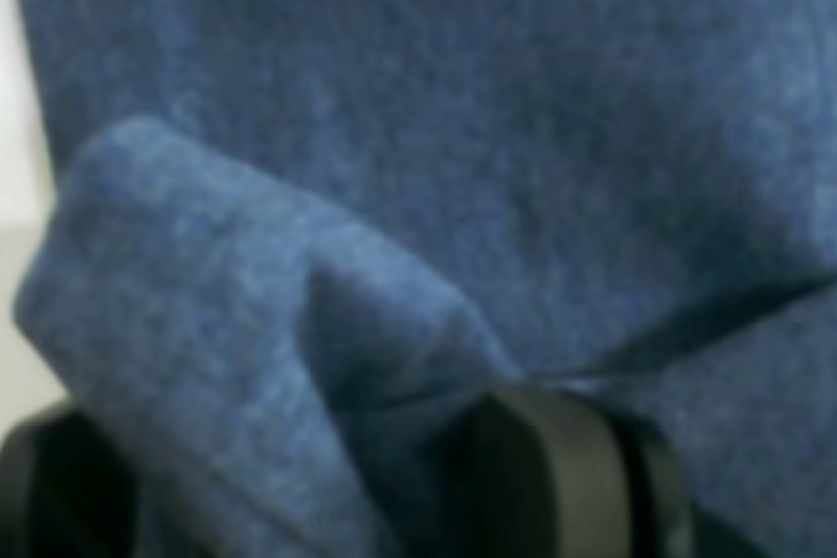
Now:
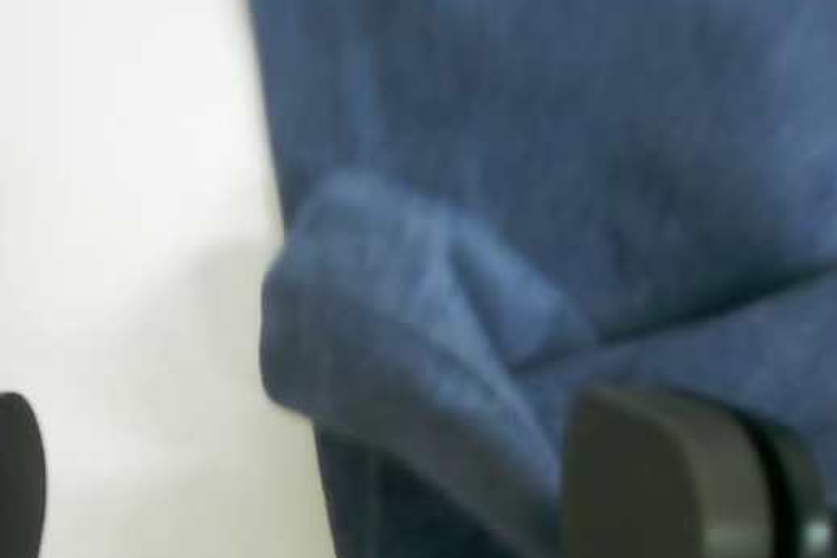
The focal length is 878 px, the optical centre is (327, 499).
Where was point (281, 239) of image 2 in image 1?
[45, 187]
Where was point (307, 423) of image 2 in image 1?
hidden
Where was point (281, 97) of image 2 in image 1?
out of view
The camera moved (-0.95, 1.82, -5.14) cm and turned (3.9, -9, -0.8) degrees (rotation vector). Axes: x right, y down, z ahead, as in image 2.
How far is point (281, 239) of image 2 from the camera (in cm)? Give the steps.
Same point in image 1: (45, 187)
Lens distortion: small
Without the rotation = (45, 187) rotated by (-3.9, 9, 0.8) degrees = (199, 260)
Disparity in x = 199 − 281 = -82 px
Pixels from centre = 199 − 327 = -128 px
Depth = (focal length × move right − pixels from centre × move ahead) ÷ disparity = (878 × (-0.95) − (-128) × (-5.14)) ÷ (-82) = (-834.1 − 657.92) ÷ (-82) = -1492.02 ÷ (-82) = 18.2 cm
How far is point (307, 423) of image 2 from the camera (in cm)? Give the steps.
Same point in image 1: hidden, so can't triangulate
Estimated depth ≈ 18.4 cm
